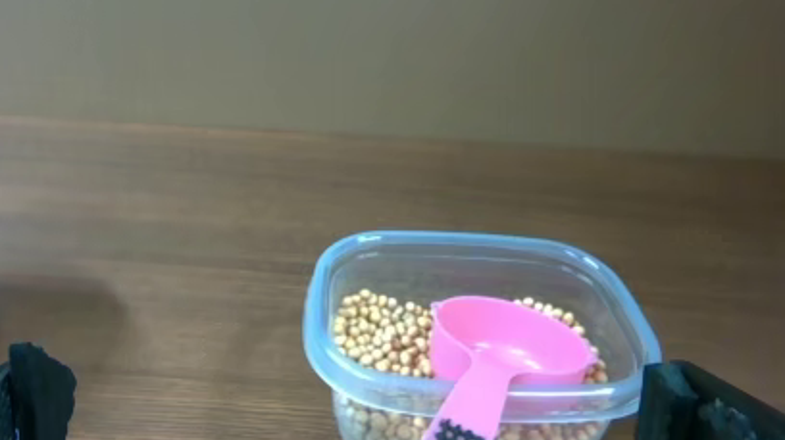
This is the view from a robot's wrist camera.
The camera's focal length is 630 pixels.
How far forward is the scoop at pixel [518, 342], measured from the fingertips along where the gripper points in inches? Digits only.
6.5
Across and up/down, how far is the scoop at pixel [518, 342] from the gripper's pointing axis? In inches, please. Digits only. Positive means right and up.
[3.0, -5.2]
